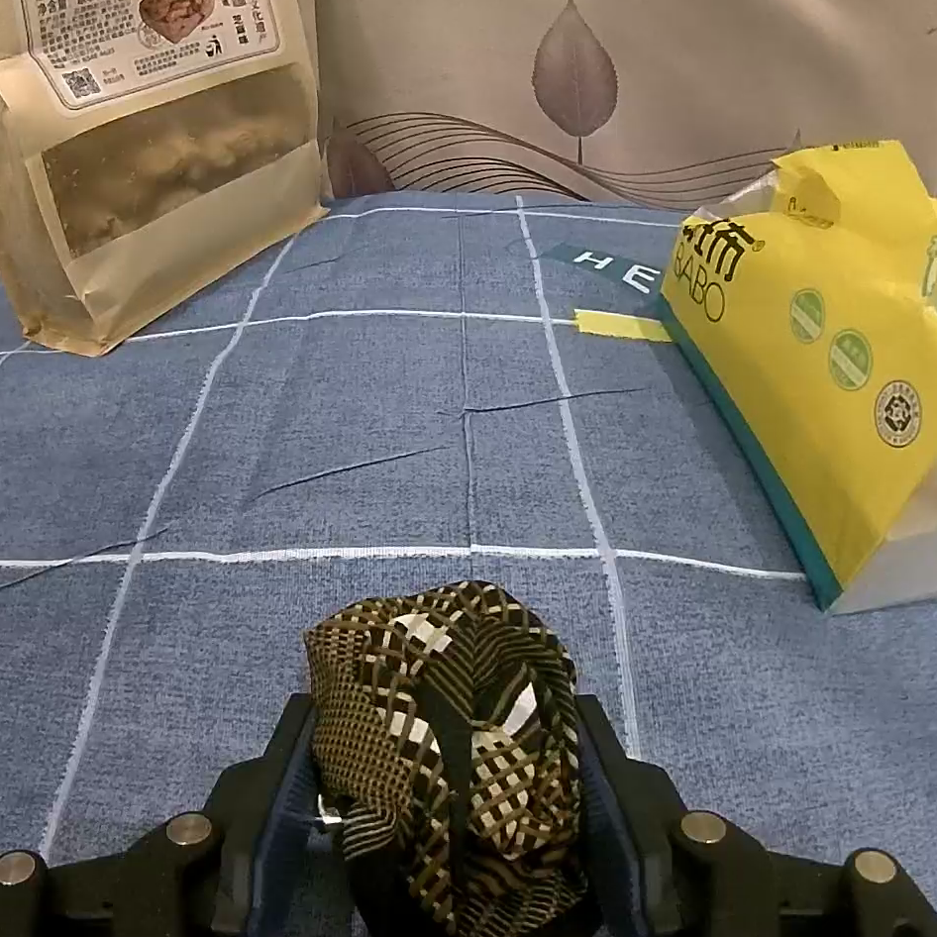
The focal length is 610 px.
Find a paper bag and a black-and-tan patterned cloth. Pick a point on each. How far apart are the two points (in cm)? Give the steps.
Paper bag: pixel (889, 351), depth ≈ 10.9 cm
Black-and-tan patterned cloth: pixel (444, 744), depth ≈ 9.8 cm
Difference in the image plane ≈ 13.2 cm
Depth difference = 10.9 - 9.8 = 1.1 cm
Straight-line distance = √(difference in the image plane² + depth difference²) = √(13.2² + 1.1²) = 13.2 cm
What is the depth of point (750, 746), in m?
0.12
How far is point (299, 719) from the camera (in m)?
0.10
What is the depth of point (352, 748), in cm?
9.9
